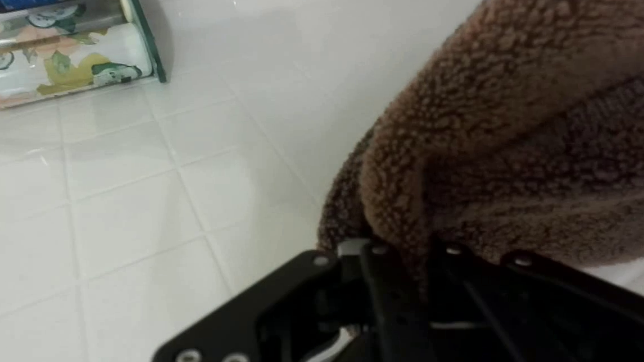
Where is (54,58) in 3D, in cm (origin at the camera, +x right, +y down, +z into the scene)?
(-35.3, -16.2, 54.5)

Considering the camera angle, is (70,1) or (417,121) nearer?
(417,121)

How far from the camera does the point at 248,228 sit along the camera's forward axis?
409mm

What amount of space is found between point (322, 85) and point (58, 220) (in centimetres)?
38.3

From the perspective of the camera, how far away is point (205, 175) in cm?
46.5

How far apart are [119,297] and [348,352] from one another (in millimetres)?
318

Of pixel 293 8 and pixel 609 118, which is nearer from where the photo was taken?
pixel 609 118

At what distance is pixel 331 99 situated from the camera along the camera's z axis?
58.9 cm

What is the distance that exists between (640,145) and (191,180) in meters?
0.411

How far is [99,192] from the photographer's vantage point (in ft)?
1.436

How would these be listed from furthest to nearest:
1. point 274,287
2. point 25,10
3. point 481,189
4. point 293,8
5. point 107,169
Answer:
point 293,8 → point 25,10 → point 107,169 → point 481,189 → point 274,287

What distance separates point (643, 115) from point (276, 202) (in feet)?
1.148

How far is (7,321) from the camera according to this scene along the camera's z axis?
32.6cm

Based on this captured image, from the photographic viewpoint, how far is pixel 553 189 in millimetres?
129

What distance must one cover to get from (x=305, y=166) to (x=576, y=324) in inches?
15.33

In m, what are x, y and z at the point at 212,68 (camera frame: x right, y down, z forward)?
(-0.172, -0.177, 0.647)

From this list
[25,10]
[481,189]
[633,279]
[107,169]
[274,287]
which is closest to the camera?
[274,287]

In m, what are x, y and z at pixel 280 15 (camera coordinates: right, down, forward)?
(-0.080, -0.321, 0.804)

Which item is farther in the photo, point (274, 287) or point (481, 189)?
point (481, 189)

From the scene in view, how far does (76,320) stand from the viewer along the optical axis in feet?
1.078

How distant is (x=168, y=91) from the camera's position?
1.957 feet

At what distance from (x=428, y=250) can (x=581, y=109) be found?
6.2 centimetres

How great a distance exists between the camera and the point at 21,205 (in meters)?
0.422
